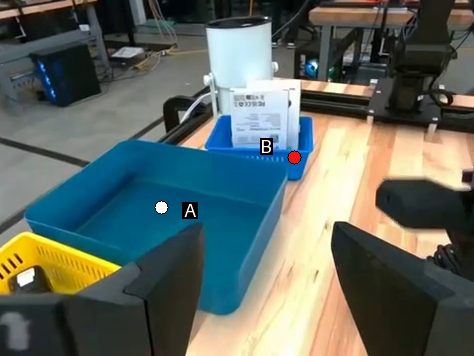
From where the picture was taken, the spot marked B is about 44.6 centimeters away.
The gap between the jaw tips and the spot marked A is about 35.3 centimeters.
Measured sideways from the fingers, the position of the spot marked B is 6.2 centimeters right.
